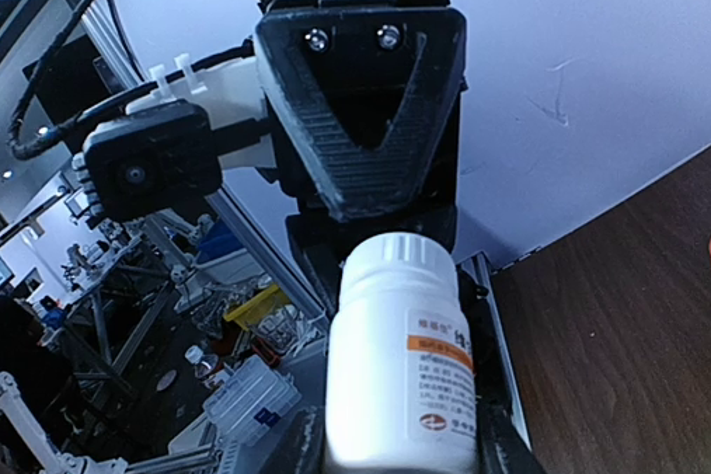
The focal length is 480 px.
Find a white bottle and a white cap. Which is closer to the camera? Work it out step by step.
White bottle: pixel (401, 434), depth ≈ 7.3 cm
White cap: pixel (417, 258), depth ≈ 10.6 cm
Compare the depths: 7.3 < 10.6
Closer: white bottle
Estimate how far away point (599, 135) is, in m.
0.677
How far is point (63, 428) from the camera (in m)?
2.134
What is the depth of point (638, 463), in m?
0.329
